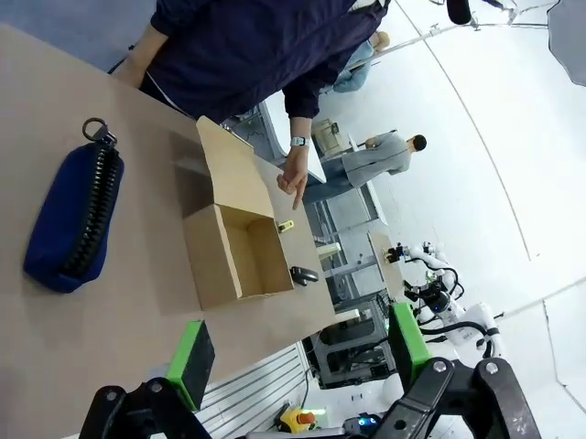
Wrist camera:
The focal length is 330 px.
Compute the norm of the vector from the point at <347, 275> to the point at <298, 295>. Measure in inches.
Close to 102.7 inches.
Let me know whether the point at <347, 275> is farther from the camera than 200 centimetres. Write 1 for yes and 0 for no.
1
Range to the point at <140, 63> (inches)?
About 26.4 inches from the camera.
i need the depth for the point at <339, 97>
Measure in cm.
Estimated at 443.5 centimetres.
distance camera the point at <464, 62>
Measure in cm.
About 371.4 centimetres from the camera.
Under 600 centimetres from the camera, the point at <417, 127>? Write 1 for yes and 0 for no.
1
